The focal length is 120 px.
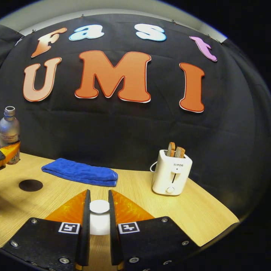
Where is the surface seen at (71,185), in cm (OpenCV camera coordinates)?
(-25.1, 23.9, 40.6)

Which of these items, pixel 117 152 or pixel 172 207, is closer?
pixel 172 207

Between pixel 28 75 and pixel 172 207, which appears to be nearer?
pixel 172 207

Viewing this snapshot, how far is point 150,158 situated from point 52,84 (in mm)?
756

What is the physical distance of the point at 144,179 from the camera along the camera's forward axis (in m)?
0.594

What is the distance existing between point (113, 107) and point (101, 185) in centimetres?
42.8

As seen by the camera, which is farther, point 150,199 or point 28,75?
point 28,75

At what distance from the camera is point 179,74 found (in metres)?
0.557

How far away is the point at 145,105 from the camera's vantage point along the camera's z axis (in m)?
0.597

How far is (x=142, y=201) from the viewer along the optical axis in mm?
383

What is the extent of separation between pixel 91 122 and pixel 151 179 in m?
0.469

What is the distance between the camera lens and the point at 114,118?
1.981ft

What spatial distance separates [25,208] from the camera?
171 millimetres

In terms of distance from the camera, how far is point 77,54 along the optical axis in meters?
0.498

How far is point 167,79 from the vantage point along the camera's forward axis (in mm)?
563

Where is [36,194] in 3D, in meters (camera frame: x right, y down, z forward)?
(-0.315, 0.240, 0.258)

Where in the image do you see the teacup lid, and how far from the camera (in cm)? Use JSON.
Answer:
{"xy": [99, 207], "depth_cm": 10.3}

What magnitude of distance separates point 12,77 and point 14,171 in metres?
0.812
